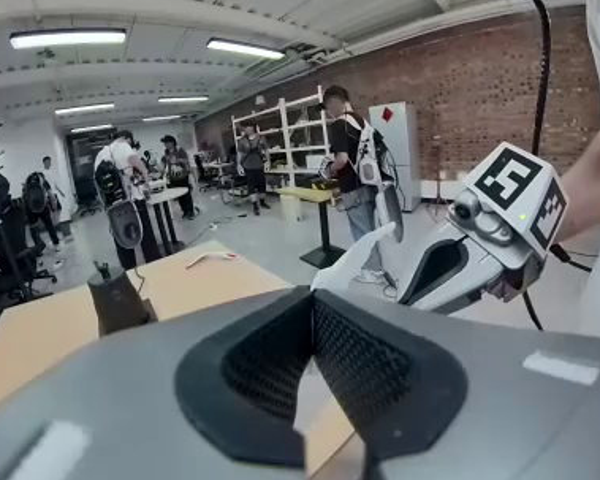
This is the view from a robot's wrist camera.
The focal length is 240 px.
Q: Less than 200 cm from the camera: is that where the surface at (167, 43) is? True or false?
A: false
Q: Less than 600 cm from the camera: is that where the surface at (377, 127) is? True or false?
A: true
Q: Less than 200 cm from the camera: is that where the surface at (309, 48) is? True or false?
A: false
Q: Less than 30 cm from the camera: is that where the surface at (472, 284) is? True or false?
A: true
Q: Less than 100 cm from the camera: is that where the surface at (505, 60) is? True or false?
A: false
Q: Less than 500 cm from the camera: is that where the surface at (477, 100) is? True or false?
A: true
